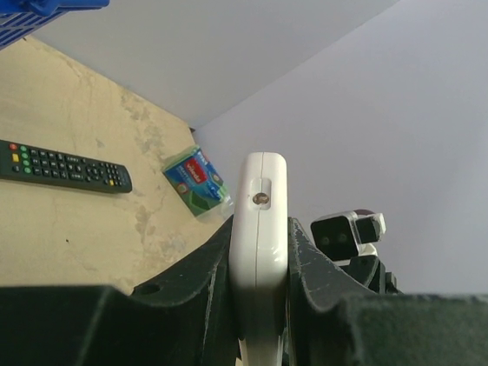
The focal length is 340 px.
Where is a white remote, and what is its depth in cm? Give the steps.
Pixel: (259, 229)
Opposite edges: (229, 264), (286, 264)
Size in the image = 286 - 229 = 57 px
True size ≈ 1.6 cm
Distance = focal length × true size / size in the image = 340 × 1.6 / 57 = 9.5 cm
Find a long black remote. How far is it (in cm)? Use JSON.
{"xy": [23, 163], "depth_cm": 38.4}
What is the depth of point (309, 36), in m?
0.828
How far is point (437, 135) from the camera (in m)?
0.750
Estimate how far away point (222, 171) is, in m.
0.912
